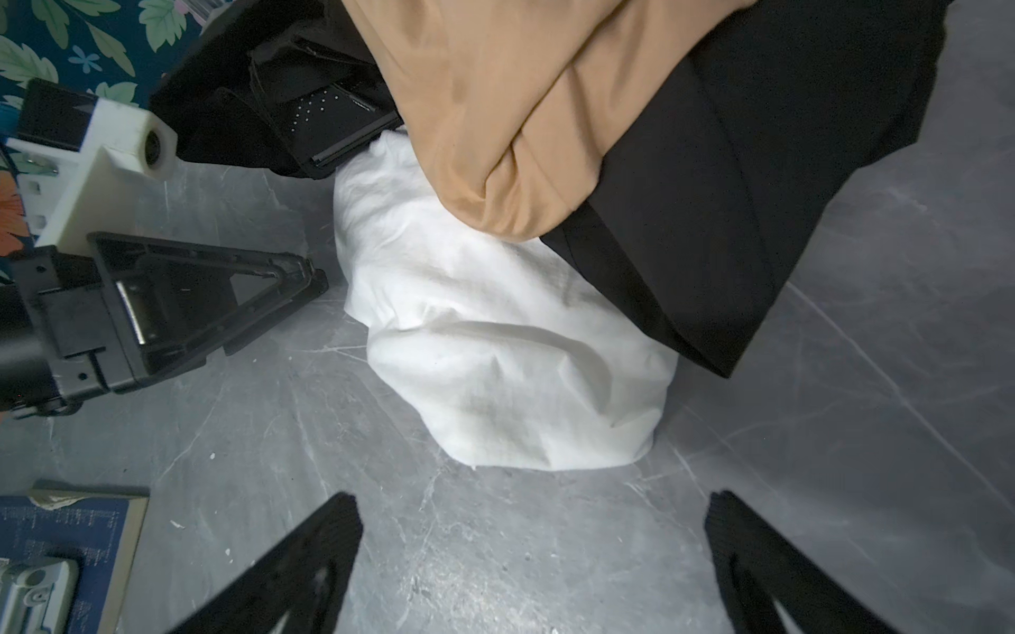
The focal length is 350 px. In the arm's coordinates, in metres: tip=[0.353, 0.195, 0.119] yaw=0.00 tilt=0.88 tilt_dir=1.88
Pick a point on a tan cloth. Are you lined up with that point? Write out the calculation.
Tan cloth: at (495, 109)
Going straight down, the gripper lands at: (592, 477)
Error right in the picture ≈ -0.006 m
Error up in the picture ≈ 0.123 m
Picture right, in the arm's axes = (cos(yaw), sin(yaw)) = (cos(0.00), sin(0.00)) = (1.000, 0.000)
Picture up, in the arm's axes = (-sin(yaw), cos(yaw)) = (0.000, 1.000)
Move = error right × picture right + error up × picture up = -0.006 × (1.000, 0.000) + 0.123 × (0.000, 1.000) = (-0.006, 0.123) m
Goal = tip + move = (0.353, 0.195) + (-0.006, 0.123) = (0.347, 0.318) m
Distance to move = √((-0.006)² + 0.123²) = 0.123 m
Lined up (within 0.02 m)? 0.123 ≥ 0.02, so no
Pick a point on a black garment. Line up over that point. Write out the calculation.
Black garment: at (714, 220)
Going straight down, the gripper lands at: (592, 477)
Error right in the picture ≈ 0.062 m
Error up in the picture ≈ 0.081 m
Picture right, in the arm's axes = (cos(yaw), sin(yaw)) = (cos(0.00), sin(0.00)) = (1.000, 0.000)
Picture up, in the arm's axes = (-sin(yaw), cos(yaw)) = (0.000, 1.000)
Move = error right × picture right + error up × picture up = 0.062 × (1.000, 0.000) + 0.081 × (0.000, 1.000) = (0.062, 0.081) m
Goal = tip + move = (0.353, 0.195) + (0.062, 0.081) = (0.415, 0.276) m
Distance to move = √(0.062² + 0.081²) = 0.102 m
Lined up already (within 0.02 m)? 0.102 ≥ 0.02, so no
